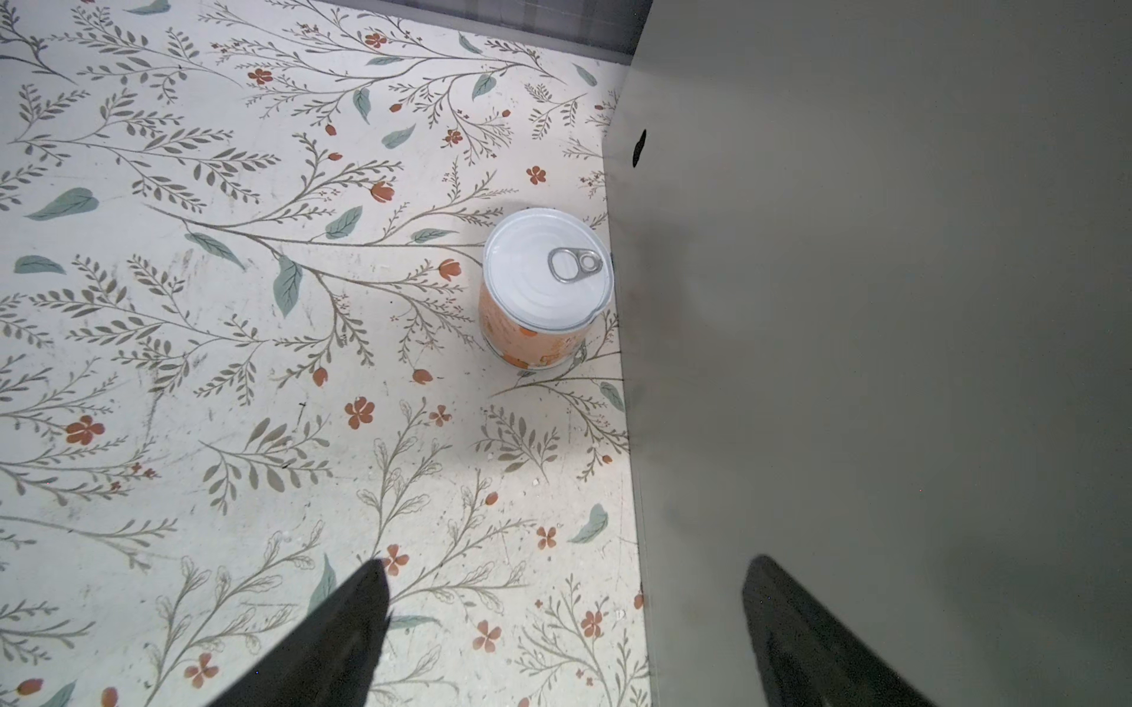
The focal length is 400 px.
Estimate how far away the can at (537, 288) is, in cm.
22.3
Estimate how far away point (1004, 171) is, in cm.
8.2
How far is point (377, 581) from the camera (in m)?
0.088
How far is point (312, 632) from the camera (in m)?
0.070
